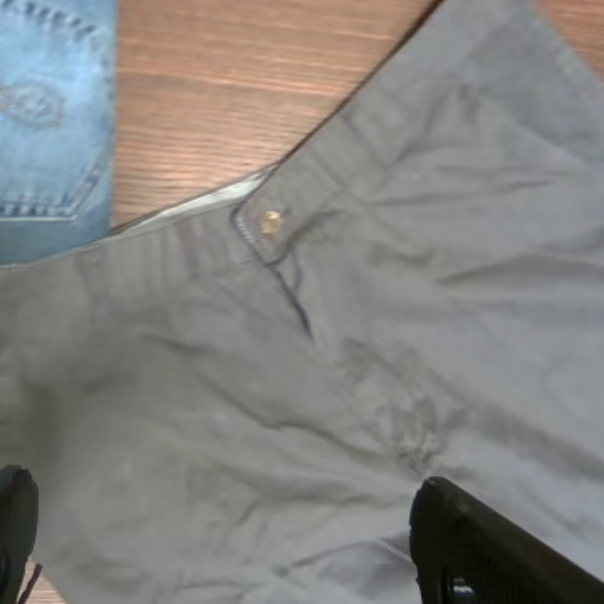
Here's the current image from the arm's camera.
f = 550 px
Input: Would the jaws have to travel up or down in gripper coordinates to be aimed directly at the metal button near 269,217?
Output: down
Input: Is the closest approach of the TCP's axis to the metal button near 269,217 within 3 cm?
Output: no
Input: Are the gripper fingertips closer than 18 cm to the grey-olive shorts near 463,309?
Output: no
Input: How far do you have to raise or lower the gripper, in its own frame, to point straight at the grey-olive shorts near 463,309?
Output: 10.2 cm down
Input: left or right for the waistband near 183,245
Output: left
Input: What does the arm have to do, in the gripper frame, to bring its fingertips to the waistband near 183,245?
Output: 2.8 cm left, 4.8 cm down, 25.9 cm forward
